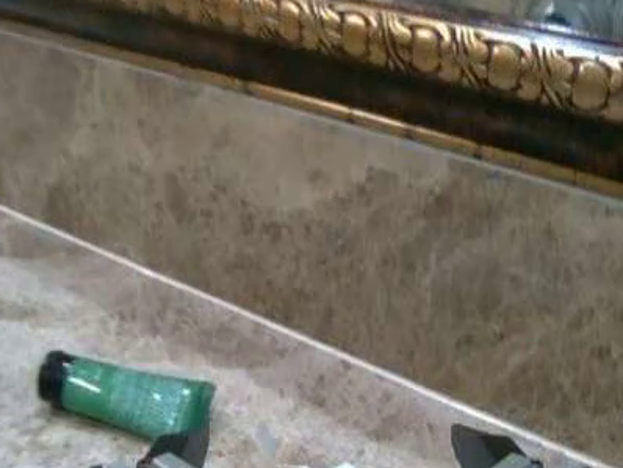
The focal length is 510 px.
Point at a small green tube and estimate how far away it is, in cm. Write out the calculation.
Position in the image: (126, 392)
Endpoints: (36, 382), (209, 418)
Span in pixels = √((209 - 36)² + (418 - 382)²) = 177 px
True span ≈ 10.2 cm
Depth = focal length · true span / span in pixels = 510 · 10.2 / 177 = 29.4 cm
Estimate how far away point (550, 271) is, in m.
0.285
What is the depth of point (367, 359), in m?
0.355
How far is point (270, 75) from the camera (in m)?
0.317
